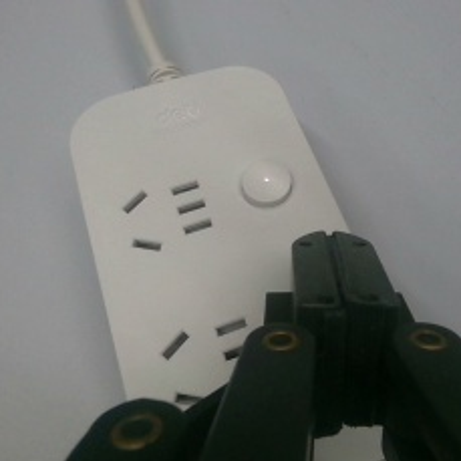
1. Could you tell me the width of the round white button? Use centimetres. Reply in plain English.
Just about 1.4 centimeters.
2. Based on this photo, what's the distance between the strip at (188, 232) and the round white button at (264, 184)? Use centimetres. Reply in plain English.
Close to 2.5 centimeters.
3. Could you estimate how far the strip is from the camera? Use centimetres. Reply in plain English.
The depth is 11.8 centimeters.
